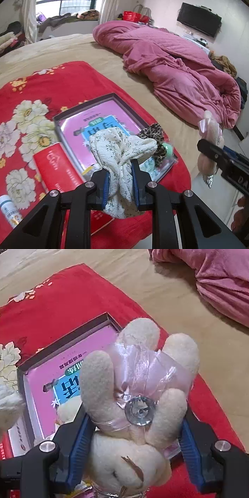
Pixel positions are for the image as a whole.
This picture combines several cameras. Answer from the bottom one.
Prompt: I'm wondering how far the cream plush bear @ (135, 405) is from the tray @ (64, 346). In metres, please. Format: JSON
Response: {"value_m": 0.362}

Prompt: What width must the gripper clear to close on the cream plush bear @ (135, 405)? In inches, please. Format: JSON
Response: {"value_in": 2.0}

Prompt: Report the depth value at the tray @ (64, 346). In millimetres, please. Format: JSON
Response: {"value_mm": 431}

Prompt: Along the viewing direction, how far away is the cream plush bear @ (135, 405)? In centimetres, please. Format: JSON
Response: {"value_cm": 10.2}

